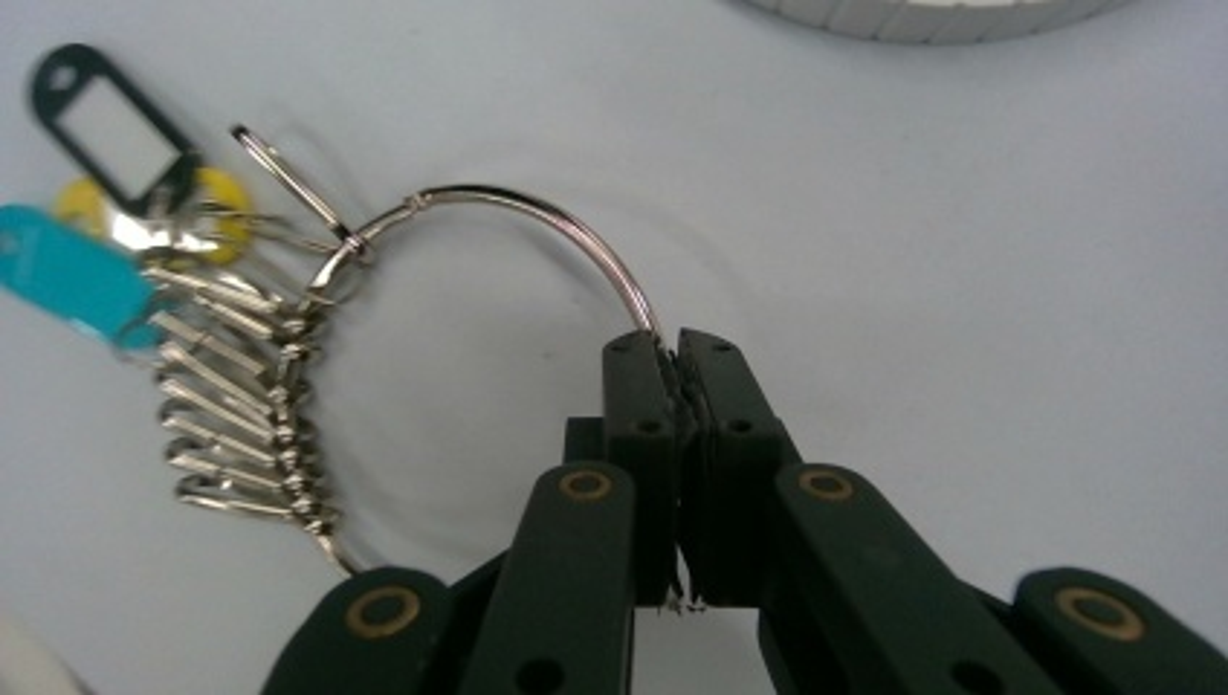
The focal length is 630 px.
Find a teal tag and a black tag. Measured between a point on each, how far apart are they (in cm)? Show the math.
Teal tag: at (73, 273), depth ≈ 14.0 cm
Black tag: at (111, 123), depth ≈ 13.8 cm
Offset across the image ≈ 3.5 cm
Depth offset = 14.0 - 13.8 = 0.2 cm
Straight-line distance = √(offset across the image² + depth offset²) = √(3.5² + 0.2²) = 3.5 cm
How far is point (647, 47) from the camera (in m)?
0.13
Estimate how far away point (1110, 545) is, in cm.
13.1
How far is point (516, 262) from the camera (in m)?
0.14
